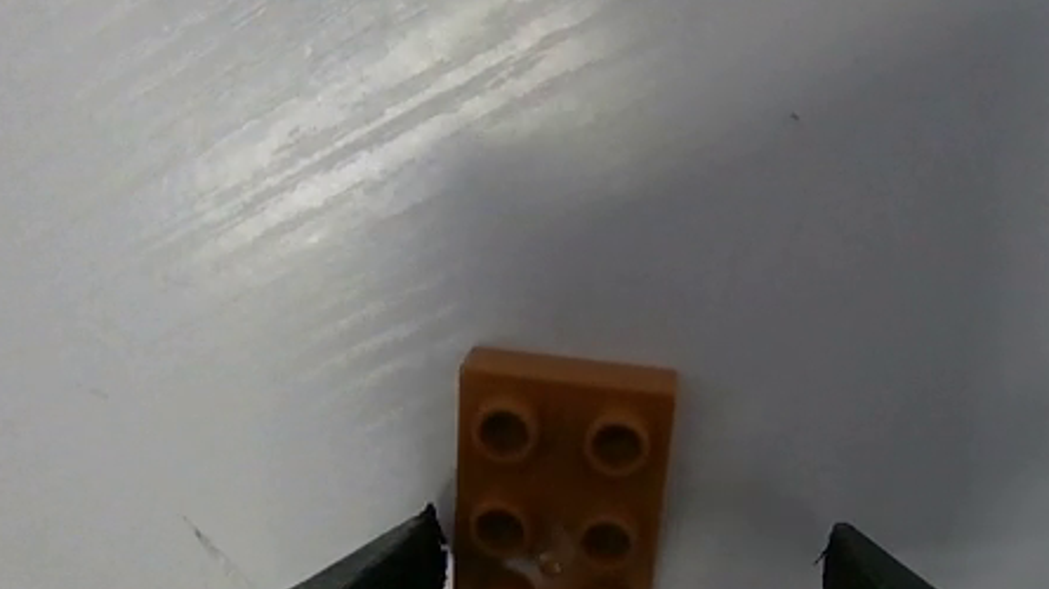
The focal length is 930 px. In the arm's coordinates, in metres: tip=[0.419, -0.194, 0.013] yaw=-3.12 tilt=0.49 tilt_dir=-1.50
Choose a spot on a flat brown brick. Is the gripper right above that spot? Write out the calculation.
Flat brown brick: at (564, 538)
Going straight down, the gripper lands at: (627, 537)
Offset right in the picture ≈ -0.010 m
Offset up in the picture ≈ 0.001 m
Picture right, in the arm's axes = (cos(yaw), sin(yaw)) = (cos(-3.12), sin(-3.12)) = (-1.000, -0.022)
Picture up, in the arm's axes = (-sin(yaw), cos(yaw)) = (0.022, -1.000)
Move = offset right · picture right + offset up · picture up = -0.010 · (-1.000, -0.022) + 0.001 · (0.022, -1.000) = (0.010, -0.001) m
New position = tip + move = (0.419, -0.194) + (0.010, -0.001) = (0.429, -0.195) m
Length of the move = √(0.010² + (-0.001)²) = 0.010 m
Lined up (within 0.02 m)? 0.010 < 0.02, so yes
